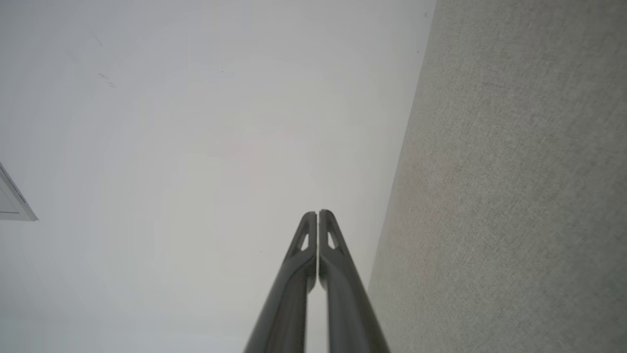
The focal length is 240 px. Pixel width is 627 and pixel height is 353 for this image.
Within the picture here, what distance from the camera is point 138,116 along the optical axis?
526 millimetres

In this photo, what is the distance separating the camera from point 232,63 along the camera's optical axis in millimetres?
500

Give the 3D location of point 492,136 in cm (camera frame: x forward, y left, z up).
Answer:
(18.9, -14.2, 3.0)

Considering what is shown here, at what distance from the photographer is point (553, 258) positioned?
13.9cm

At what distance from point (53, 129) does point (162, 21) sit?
0.356 meters

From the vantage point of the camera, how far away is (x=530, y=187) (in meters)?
0.155

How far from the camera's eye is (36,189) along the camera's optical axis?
57.3 cm

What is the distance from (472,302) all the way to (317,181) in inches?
17.13

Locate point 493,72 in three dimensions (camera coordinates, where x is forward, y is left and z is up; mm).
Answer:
(192, -146, 82)

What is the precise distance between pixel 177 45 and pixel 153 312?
0.818 metres

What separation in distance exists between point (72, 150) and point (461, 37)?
30.38 inches

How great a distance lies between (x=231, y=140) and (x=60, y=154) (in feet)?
1.312

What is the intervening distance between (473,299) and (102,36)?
706 mm

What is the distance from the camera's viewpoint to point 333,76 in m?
0.527

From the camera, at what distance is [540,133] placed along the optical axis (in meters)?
0.149

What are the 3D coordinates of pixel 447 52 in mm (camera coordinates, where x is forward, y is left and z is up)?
(266, -150, 135)

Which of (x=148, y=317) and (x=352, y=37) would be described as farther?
(x=148, y=317)

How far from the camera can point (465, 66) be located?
231mm

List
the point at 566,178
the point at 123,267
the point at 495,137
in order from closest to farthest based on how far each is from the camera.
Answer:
the point at 566,178
the point at 495,137
the point at 123,267

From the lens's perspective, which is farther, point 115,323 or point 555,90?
point 115,323

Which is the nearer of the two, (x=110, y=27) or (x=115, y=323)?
(x=110, y=27)

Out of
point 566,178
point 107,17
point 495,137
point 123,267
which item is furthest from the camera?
point 123,267

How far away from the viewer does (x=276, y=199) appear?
24.66 inches
